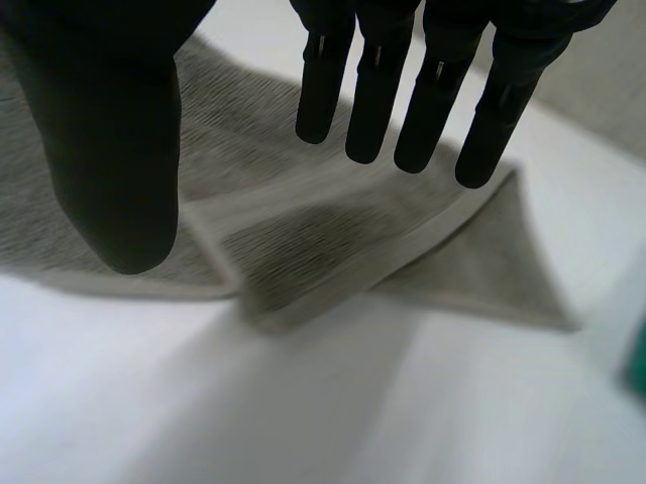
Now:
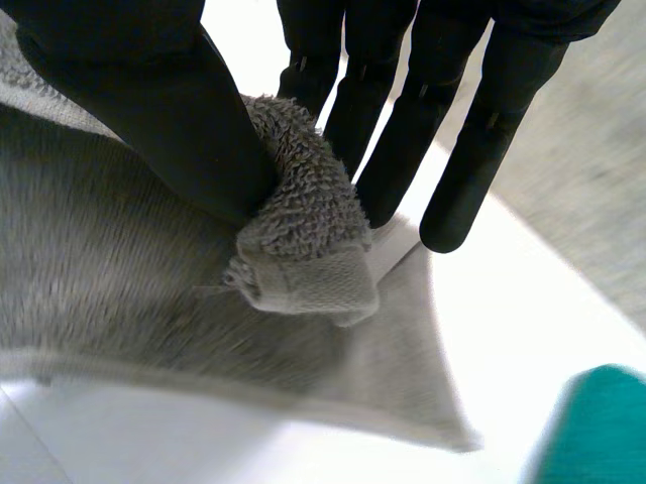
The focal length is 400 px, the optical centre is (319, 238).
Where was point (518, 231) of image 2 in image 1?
[599, 148]
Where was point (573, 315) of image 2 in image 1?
out of view
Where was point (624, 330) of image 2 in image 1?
out of view
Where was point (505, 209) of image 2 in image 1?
[582, 130]
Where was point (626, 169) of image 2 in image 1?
out of view
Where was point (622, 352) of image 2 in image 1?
out of view
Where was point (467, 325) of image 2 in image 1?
[561, 236]
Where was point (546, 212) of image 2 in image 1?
[627, 123]
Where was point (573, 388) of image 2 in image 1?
out of view
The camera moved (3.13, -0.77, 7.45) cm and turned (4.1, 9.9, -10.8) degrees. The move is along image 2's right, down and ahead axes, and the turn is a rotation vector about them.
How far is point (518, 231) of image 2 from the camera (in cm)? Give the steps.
In image 1: (599, 148)
Lens distortion: small
With the camera's turn undone = (599, 148) rotated by (-4.1, -9.9, 10.8) degrees = (512, 227)
Shift in x = 512 − 518 = -6 px, too small to triangulate
Depth ≈ 51.1 cm
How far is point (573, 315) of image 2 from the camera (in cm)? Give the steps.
In image 1: out of view, so can't triangulate
Depth ≈ 43.0 cm
